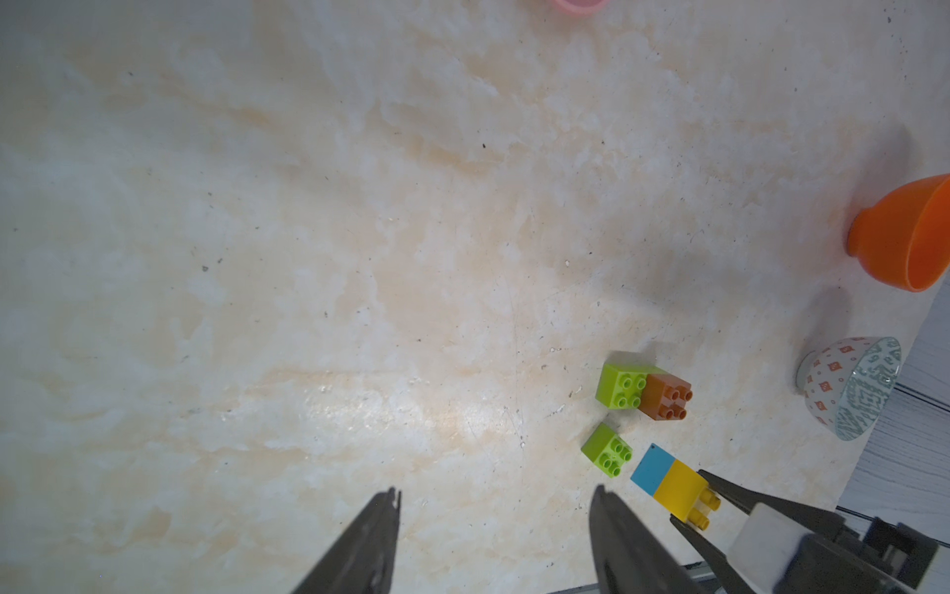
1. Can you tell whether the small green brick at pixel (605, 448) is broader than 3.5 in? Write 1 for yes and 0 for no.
0
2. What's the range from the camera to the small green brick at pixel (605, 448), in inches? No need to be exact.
11 in.
